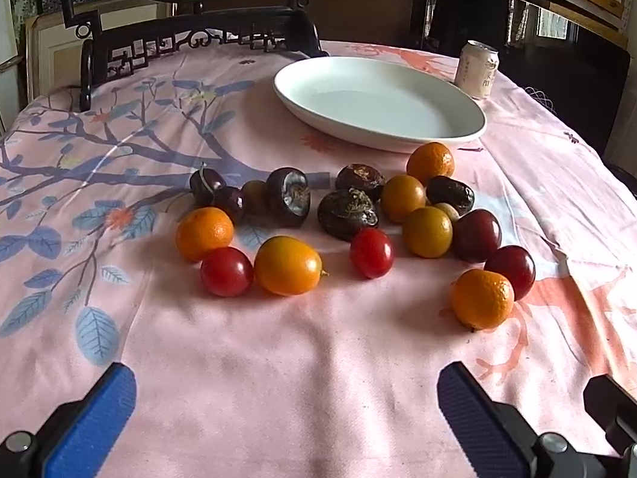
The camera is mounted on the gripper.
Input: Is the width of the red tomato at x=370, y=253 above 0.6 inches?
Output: yep
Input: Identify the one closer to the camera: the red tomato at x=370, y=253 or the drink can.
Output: red tomato
